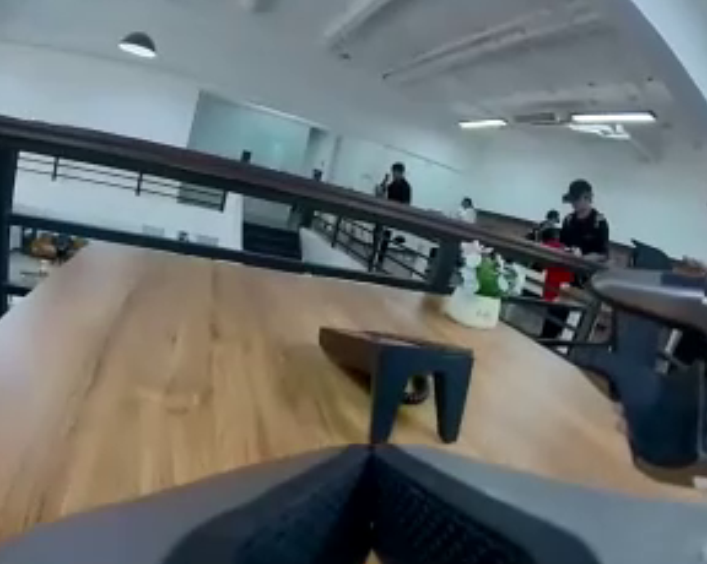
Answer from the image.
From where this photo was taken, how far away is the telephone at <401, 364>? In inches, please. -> Close to 14.0in.
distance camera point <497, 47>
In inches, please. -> The depth is 131.2in.
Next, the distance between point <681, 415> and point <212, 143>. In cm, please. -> Close to 557.5cm.
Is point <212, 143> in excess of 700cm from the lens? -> No
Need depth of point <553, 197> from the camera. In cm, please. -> It's about 458.7cm away.
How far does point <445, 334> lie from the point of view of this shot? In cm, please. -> It's roughly 74.6cm from the lens.
